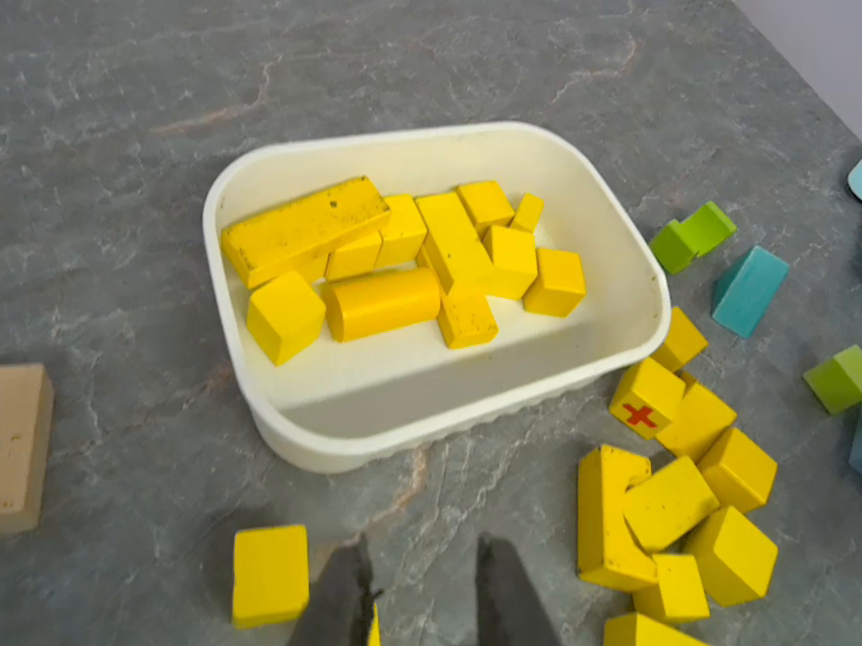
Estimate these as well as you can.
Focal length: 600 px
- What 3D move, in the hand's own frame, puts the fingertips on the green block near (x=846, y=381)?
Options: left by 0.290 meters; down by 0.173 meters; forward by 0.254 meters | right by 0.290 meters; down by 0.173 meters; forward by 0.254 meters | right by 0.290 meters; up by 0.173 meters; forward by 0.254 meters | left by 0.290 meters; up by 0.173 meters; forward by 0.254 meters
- right by 0.290 meters; down by 0.173 meters; forward by 0.254 meters
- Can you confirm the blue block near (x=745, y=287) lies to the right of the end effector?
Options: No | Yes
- Yes
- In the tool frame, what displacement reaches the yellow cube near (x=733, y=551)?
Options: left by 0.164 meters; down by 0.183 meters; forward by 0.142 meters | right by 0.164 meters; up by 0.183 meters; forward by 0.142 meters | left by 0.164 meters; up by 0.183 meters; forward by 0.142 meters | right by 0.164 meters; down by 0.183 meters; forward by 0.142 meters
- right by 0.164 meters; down by 0.183 meters; forward by 0.142 meters
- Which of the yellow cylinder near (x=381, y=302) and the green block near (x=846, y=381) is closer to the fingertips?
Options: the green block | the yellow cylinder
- the yellow cylinder
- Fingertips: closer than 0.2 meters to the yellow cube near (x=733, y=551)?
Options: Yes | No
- No
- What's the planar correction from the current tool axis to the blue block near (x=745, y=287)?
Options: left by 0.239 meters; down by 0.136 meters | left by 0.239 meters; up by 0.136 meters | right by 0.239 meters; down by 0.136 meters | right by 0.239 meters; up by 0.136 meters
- right by 0.239 meters; down by 0.136 meters
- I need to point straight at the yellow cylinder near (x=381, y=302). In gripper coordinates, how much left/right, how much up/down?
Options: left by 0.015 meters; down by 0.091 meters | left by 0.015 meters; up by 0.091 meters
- left by 0.015 meters; down by 0.091 meters
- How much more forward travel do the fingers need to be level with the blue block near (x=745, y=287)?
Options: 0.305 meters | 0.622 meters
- 0.305 meters
